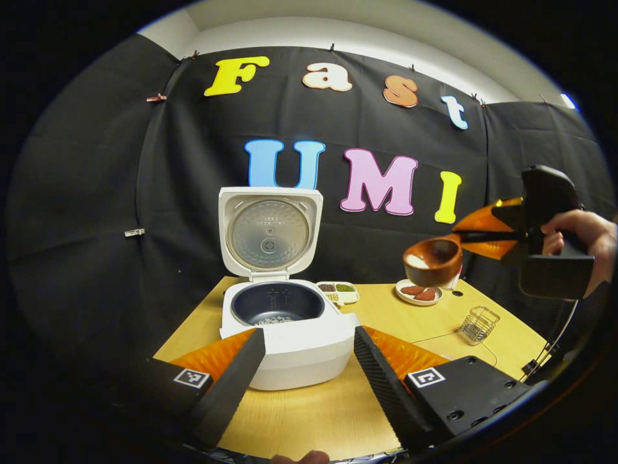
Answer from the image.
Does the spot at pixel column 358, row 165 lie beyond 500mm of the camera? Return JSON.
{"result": true}
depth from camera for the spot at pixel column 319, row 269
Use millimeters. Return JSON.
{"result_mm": 898}
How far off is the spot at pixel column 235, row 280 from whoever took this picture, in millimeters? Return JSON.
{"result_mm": 817}
